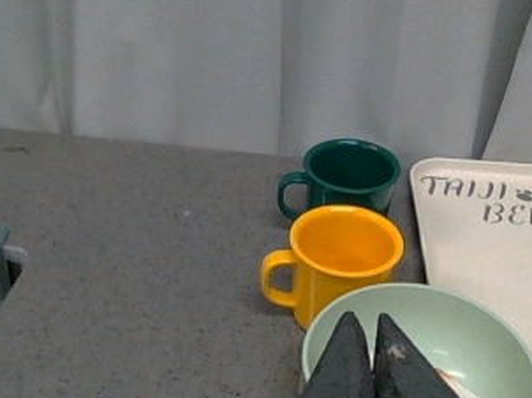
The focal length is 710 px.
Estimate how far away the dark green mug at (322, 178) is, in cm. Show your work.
Real size ≈ 9.3 cm
Endpoints: (281, 181), (399, 174)
Apparent size = √((399 - 281)² + (181 - 174)²) = 118 px
Depth = focal length × real size / apparent size = 710 × 9.3 / 118 = 56.0 cm
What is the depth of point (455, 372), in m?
0.439
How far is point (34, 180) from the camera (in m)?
0.641
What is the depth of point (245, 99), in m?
0.663
